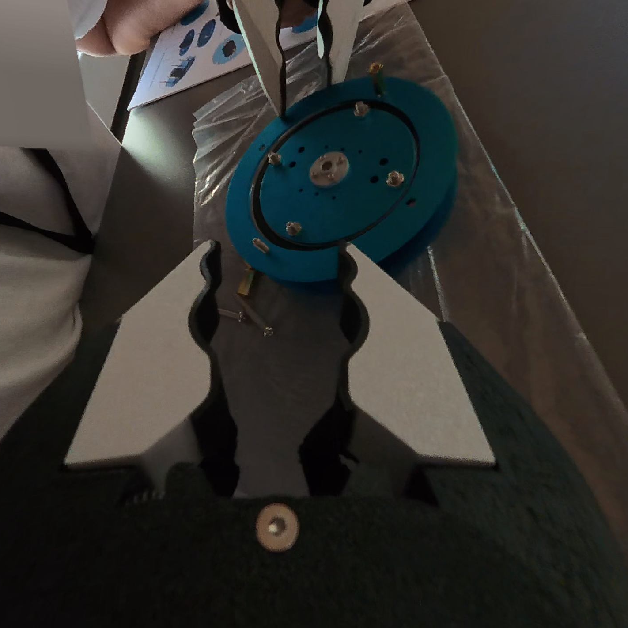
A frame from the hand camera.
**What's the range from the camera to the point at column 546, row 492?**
2.5 inches from the camera.

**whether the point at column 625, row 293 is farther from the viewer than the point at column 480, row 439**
yes

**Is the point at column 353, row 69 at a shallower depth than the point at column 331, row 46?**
no

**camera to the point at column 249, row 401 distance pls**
Estimated at 7.0 inches.

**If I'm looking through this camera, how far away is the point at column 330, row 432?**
I'd estimate 6.2 inches.

